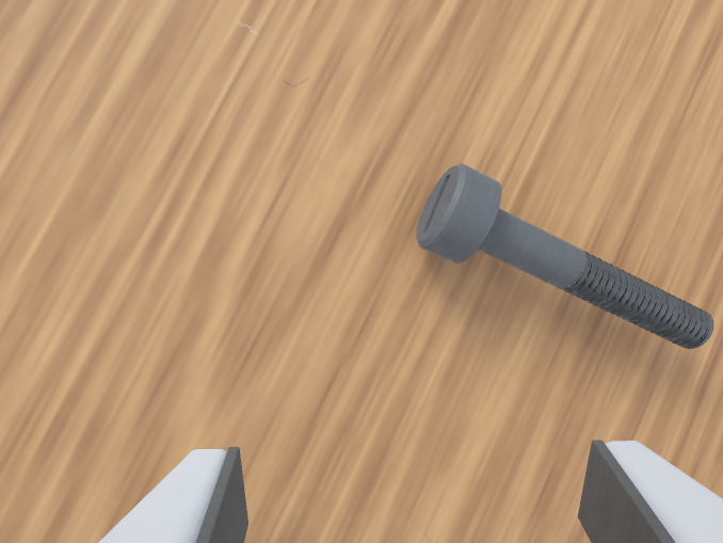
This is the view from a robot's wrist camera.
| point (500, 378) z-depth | 11 centimetres |
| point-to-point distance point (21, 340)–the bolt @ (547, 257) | 11 centimetres |
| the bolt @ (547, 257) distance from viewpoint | 10 centimetres |
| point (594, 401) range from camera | 12 centimetres |
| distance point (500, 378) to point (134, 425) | 8 centimetres |
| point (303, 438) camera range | 10 centimetres |
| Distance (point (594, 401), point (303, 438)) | 7 centimetres |
